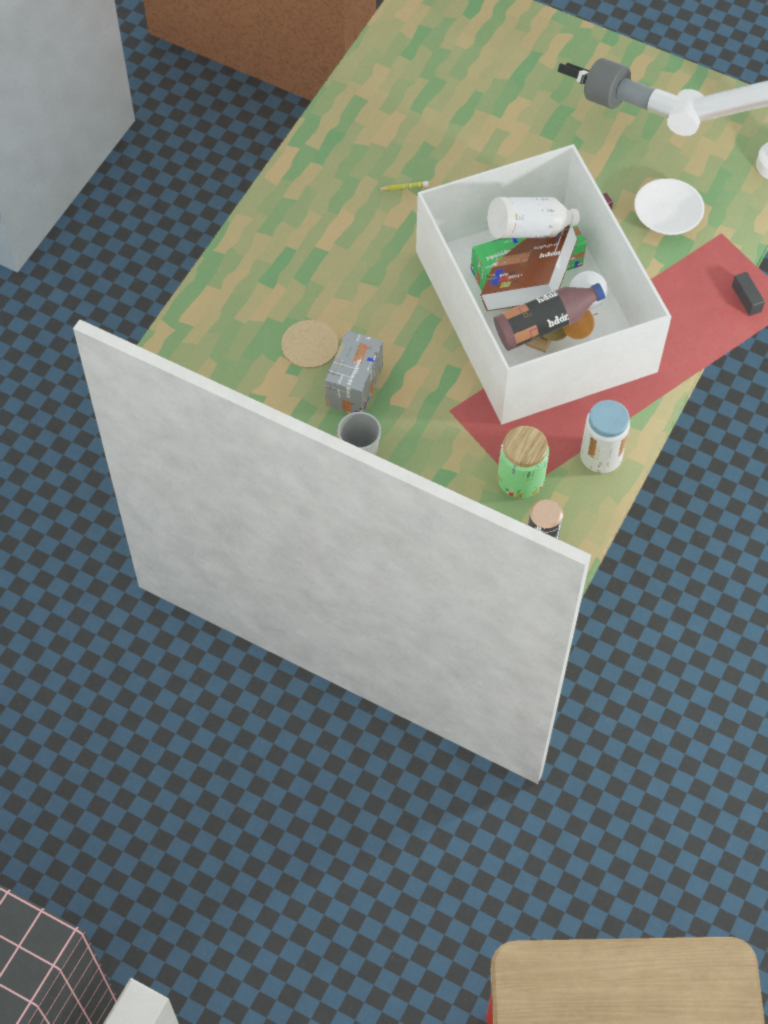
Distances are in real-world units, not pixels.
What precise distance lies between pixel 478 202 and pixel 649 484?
0.936 meters

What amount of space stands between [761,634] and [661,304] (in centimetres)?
98.4

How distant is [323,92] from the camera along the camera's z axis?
3.552m

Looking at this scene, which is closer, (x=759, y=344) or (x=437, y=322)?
(x=437, y=322)

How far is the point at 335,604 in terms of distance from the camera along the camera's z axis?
3420 millimetres

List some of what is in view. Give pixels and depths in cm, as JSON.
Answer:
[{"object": "bowl", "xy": [669, 206], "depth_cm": 341.6}, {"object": "coaster", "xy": [309, 344], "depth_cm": 326.4}]

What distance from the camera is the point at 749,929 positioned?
3.513m

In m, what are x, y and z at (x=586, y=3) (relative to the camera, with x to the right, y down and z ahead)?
(0.515, -1.294, 4.663)

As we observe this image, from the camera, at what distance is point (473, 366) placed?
324.4cm

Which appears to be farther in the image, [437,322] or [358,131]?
[358,131]

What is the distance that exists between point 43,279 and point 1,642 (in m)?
0.923

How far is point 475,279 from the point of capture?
3332 mm

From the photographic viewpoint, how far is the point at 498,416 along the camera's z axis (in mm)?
3193

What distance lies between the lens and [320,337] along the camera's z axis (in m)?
3.272

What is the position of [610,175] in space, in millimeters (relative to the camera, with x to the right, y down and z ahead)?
(427, -635, 3456)

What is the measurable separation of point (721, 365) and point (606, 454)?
114.6cm

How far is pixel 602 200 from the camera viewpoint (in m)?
3.213

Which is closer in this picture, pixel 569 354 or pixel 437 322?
pixel 569 354
